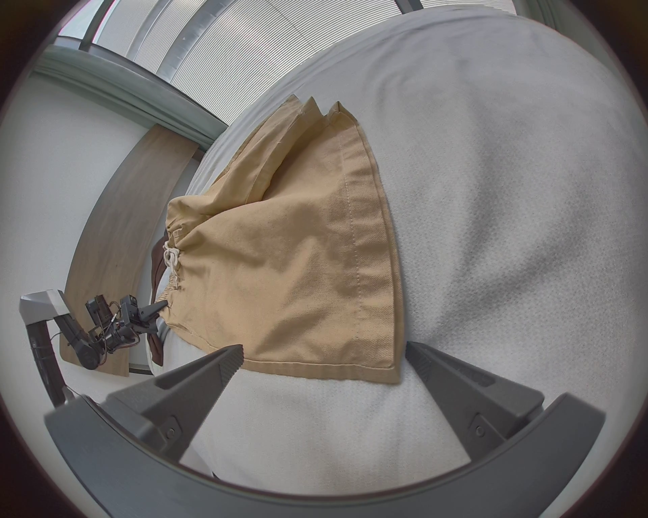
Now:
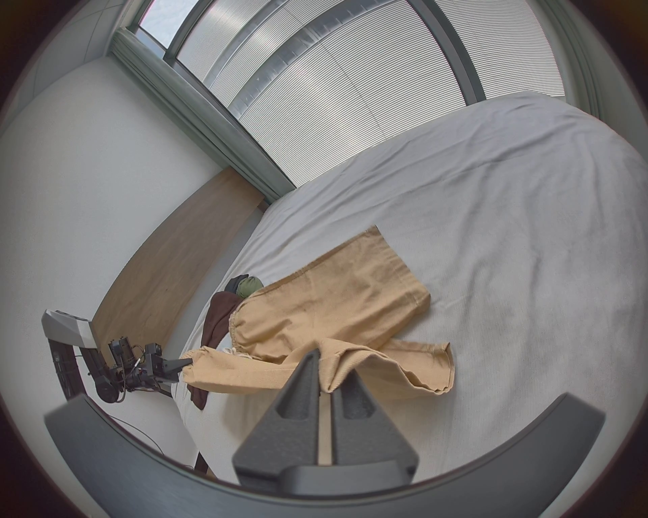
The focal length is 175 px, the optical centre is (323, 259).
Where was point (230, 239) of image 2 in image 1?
[170, 195]
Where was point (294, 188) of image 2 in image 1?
[227, 127]
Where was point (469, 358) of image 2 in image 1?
[393, 147]
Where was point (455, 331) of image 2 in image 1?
[367, 131]
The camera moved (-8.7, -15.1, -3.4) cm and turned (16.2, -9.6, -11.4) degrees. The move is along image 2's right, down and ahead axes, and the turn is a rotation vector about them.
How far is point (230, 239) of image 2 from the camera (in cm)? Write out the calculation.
In image 1: (170, 195)
Lens distortion: too large to triangulate
Depth ≈ 107.6 cm
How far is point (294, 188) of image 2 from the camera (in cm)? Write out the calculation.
In image 1: (227, 127)
Lens distortion: too large to triangulate
Depth ≈ 129.2 cm
